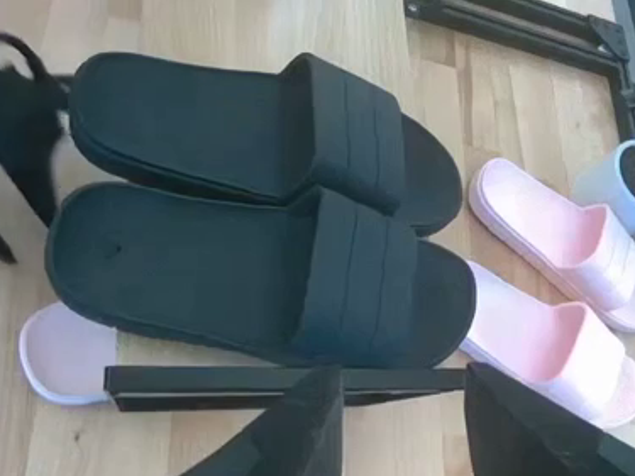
Question: Is the black slide located at [207, 132] found on the right side of the jaws from the camera's view?
Answer: No.

Question: If the hand keeps moving straight where it points, how far until the fingertips are level with the black slide located at [207, 132] in mm? A rough figure will do.
Answer: 233 mm.

Question: Which vertical adjustment, up or down in the camera picture, aims the jaws straight at the black slide located at [207, 132]?
Answer: Up.

